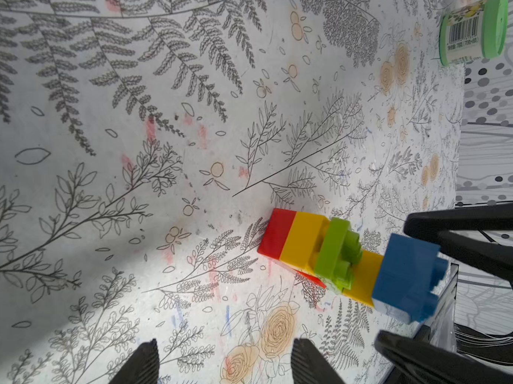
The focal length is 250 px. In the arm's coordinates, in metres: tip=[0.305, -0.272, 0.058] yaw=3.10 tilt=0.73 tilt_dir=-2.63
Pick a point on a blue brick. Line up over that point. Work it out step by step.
Blue brick: pixel (414, 269)
Going straight down, the gripper lands at: (167, 302)
Gap right in the image ≈ 0.082 m
Gap up in the image ≈ 0.022 m
Image right, in the arm's axes = (cos(yaw), sin(yaw)) = (cos(3.10), sin(3.10)) = (-0.999, 0.042)
Image up, in the arm's axes = (-sin(yaw), cos(yaw)) = (-0.042, -0.999)
Move = gap right × image right + gap up × image up = 0.082 × (-0.999, 0.042) + 0.022 × (-0.042, -0.999) = (-0.083, -0.019) m
Target = tip + move = (0.305, -0.272) + (-0.083, -0.019) = (0.222, -0.291) m
Length of the move = √((-0.083)² + (-0.019)²) = 0.085 m
Lined up before moving (within 0.02 m)? 0.085 ≥ 0.02, so no
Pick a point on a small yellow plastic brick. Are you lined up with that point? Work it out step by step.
Small yellow plastic brick: pixel (310, 226)
Going straight down, the gripper lands at: (167, 302)
Gap right in the image ≈ 0.076 m
Gap up in the image ≈ 0.035 m
Image right, in the arm's axes = (cos(yaw), sin(yaw)) = (cos(3.10), sin(3.10)) = (-0.999, 0.042)
Image up, in the arm's axes = (-sin(yaw), cos(yaw)) = (-0.042, -0.999)
Move = gap right × image right + gap up × image up = 0.076 × (-0.999, 0.042) + 0.035 × (-0.042, -0.999) = (-0.077, -0.032) m
Target = tip + move = (0.305, -0.272) + (-0.077, -0.032) = (0.228, -0.304) m
Length of the move = √((-0.077)² + (-0.032)²) = 0.083 m
Lined up (within 0.02 m)? 0.083 ≥ 0.02, so no
